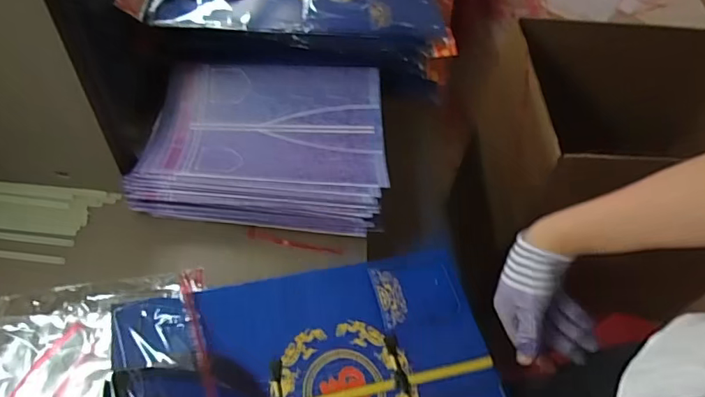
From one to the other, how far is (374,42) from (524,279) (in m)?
0.367

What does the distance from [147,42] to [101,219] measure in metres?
0.238

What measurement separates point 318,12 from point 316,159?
20.4 centimetres

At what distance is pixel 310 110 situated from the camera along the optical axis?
0.686 meters

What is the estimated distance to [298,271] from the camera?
1.952 feet

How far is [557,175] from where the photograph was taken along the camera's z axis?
1.005m

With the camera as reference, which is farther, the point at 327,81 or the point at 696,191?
the point at 327,81

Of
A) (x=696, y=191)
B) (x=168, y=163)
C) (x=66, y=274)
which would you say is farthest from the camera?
(x=168, y=163)

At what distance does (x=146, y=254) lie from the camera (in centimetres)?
59.2

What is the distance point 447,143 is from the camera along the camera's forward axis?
165.1cm

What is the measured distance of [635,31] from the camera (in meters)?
1.137

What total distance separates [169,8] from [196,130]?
0.545 feet

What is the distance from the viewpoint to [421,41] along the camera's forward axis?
677 millimetres

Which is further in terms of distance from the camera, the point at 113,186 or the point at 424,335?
the point at 113,186

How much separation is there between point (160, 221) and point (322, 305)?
226 millimetres

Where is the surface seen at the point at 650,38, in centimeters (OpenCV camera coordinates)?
(67.7, -36.4, 114.8)

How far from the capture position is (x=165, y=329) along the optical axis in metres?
0.510

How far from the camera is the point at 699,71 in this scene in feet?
3.906

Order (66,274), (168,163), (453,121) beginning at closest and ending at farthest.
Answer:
(66,274) → (168,163) → (453,121)

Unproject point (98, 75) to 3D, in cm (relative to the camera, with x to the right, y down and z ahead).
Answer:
(-32.3, -15.7, 64.2)

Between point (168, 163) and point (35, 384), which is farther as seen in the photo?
point (168, 163)

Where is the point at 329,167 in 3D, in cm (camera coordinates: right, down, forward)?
(-2.8, -3.9, 63.0)

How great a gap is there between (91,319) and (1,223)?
179 mm
